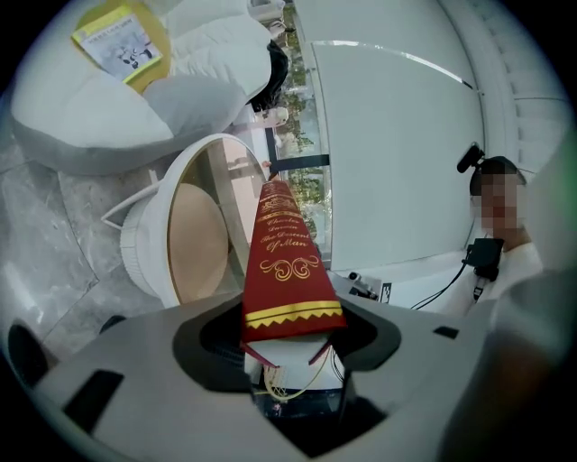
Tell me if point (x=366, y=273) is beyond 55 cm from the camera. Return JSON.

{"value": true}

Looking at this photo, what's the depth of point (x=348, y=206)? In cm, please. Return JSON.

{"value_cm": 87.6}

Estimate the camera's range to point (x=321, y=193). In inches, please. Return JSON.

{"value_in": 43.4}

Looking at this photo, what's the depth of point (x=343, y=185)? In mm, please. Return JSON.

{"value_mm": 823}

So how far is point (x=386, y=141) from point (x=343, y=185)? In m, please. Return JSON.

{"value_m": 0.422}

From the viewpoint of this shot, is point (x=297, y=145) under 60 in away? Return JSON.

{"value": true}

